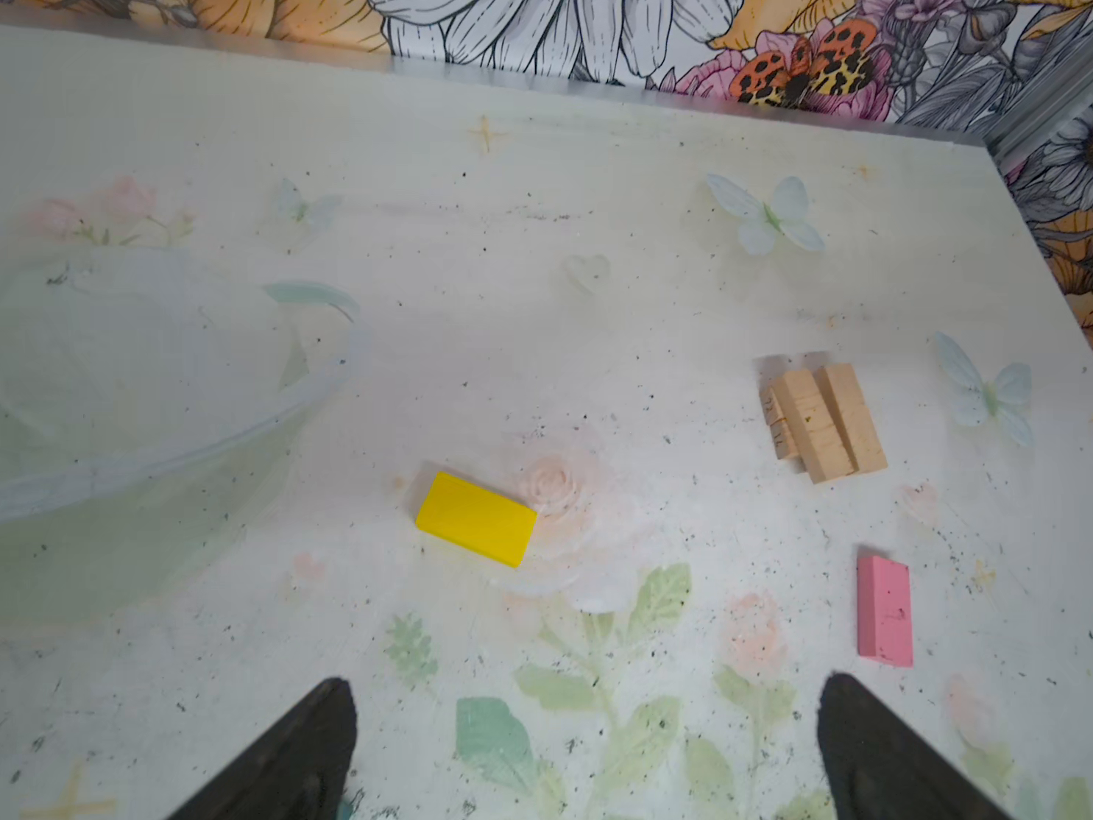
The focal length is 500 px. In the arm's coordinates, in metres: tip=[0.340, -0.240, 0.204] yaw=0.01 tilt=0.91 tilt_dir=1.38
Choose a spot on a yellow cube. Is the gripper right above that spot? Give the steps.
Yellow cube: pixel (468, 513)
Going straight down, the gripper lands at: (495, 681)
Gap right in the image ≈ -0.022 m
Gap up in the image ≈ 0.079 m
Image right, in the arm's axes = (cos(yaw), sin(yaw)) = (cos(0.01), sin(0.01)) = (1.000, 0.010)
Image up, in the arm's axes = (-sin(yaw), cos(yaw)) = (-0.010, 1.000)
Move = gap right * image right + gap up * image up = -0.022 * (1.000, 0.010) + 0.079 * (-0.010, 1.000) = (-0.023, 0.079) m
Goal = tip + move = (0.340, -0.240) + (-0.023, 0.079) = (0.317, -0.161) m
Length of the move = sqrt((-0.023)^2 + 0.079^2) = 0.082 m
Lined up (within 0.02 m)? 0.082 >= 0.02, so no
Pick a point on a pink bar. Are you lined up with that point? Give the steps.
Pink bar: pixel (885, 593)
Going straight down, the gripper lands at: (495, 681)
Gap right in the image ≈ 0.245 m
Gap up in the image ≈ 0.046 m
Image right, in the arm's axes = (cos(yaw), sin(yaw)) = (cos(0.01), sin(0.01)) = (1.000, 0.010)
Image up, in the arm's axes = (-sin(yaw), cos(yaw)) = (-0.010, 1.000)
Move = gap right * image right + gap up * image up = 0.245 * (1.000, 0.010) + 0.046 * (-0.010, 1.000) = (0.245, 0.048) m
Goal = tip + move = (0.340, -0.240) + (0.245, 0.048) = (0.585, -0.192) m
Length of the move = sqrt(0.245^2 + 0.048^2) = 0.250 m
Lined up (within 0.02 m)? 0.250 >= 0.02, so no
